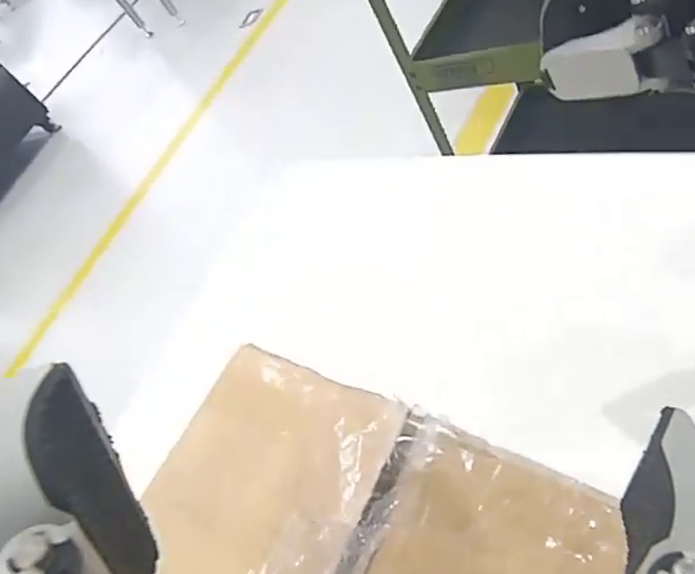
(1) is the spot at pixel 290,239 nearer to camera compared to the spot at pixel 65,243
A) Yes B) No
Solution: A) Yes
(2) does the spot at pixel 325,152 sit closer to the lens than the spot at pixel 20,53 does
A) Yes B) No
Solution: A) Yes
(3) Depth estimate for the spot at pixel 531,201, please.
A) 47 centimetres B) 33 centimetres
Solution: A) 47 centimetres
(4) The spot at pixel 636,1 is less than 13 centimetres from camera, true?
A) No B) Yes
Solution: A) No
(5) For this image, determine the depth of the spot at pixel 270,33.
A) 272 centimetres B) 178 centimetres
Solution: A) 272 centimetres
